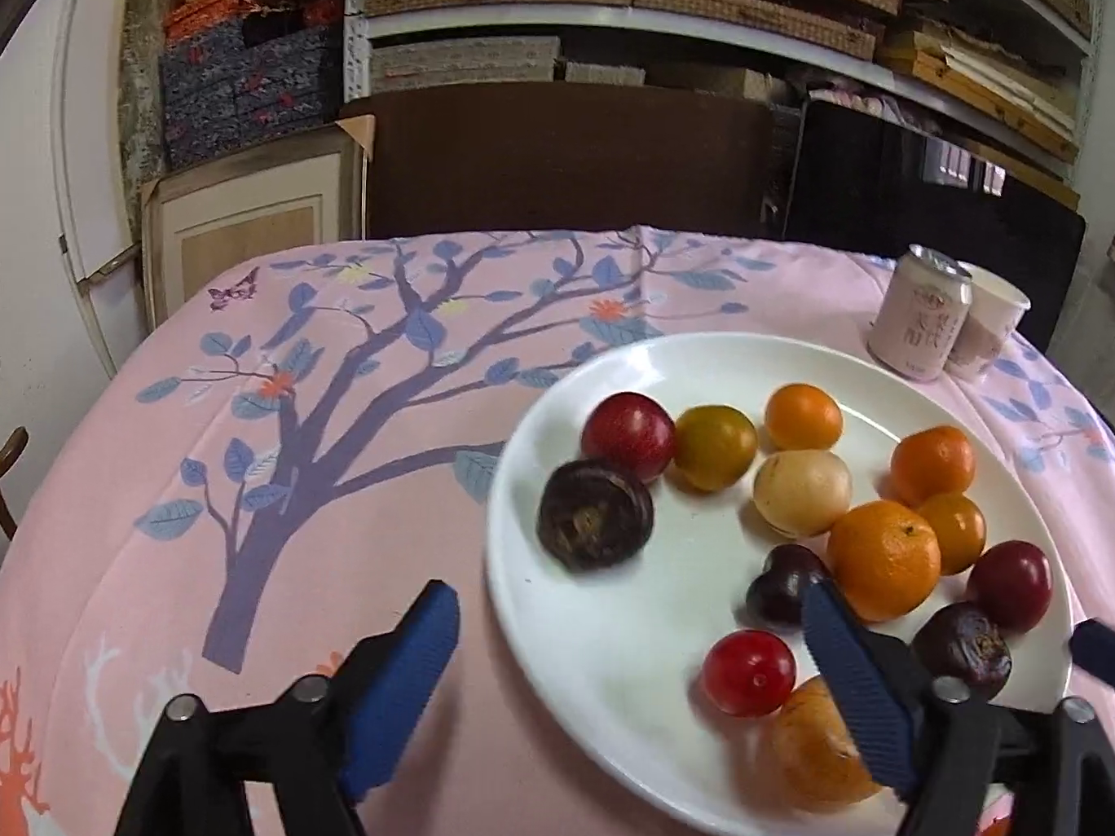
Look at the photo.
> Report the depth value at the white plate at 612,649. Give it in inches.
It's roughly 6.4 inches from the lens.
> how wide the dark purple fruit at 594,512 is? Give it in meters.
Maybe 0.042 meters.
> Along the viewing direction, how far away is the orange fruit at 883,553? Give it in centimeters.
Roughly 15.8 centimeters from the viewpoint.
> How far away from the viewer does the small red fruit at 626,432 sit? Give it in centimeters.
About 19.8 centimeters from the camera.
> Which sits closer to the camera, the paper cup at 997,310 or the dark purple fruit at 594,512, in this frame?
The closer one is the dark purple fruit.
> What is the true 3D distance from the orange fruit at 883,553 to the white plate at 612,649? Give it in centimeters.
About 10.0 centimeters apart.
